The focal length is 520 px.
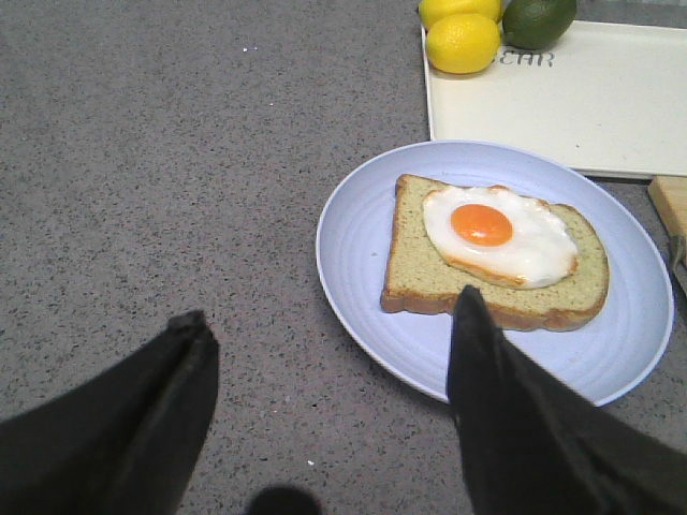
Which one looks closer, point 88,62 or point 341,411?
point 341,411

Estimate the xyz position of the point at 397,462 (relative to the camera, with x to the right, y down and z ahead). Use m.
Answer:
(0.028, 0.120, 0.278)

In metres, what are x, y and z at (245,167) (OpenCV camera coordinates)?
(-0.081, -0.054, 0.432)

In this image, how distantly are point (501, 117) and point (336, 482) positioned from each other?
0.36 metres

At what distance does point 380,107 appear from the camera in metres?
0.50

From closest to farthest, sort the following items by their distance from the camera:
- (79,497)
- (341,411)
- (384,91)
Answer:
(79,497), (341,411), (384,91)

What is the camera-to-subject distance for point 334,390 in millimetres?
302

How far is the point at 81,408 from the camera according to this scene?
73 mm

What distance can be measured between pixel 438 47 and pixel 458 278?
0.912 ft

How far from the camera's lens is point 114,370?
8.4cm

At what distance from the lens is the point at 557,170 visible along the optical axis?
401 millimetres

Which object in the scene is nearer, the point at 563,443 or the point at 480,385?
the point at 563,443

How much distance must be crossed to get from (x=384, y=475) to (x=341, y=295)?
10.4cm

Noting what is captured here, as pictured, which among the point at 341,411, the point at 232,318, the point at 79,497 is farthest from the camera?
the point at 232,318

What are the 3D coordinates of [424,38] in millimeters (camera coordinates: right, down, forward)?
(86, -211, 571)

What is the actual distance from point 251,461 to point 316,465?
3.3 centimetres

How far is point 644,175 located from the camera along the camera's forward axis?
0.43m

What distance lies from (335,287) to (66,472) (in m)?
0.27

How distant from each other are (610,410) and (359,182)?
215 millimetres

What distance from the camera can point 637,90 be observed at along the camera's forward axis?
0.53m

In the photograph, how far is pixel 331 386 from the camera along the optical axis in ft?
1.00

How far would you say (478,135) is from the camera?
0.47 metres

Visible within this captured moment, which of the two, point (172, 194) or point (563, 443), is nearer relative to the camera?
point (563, 443)
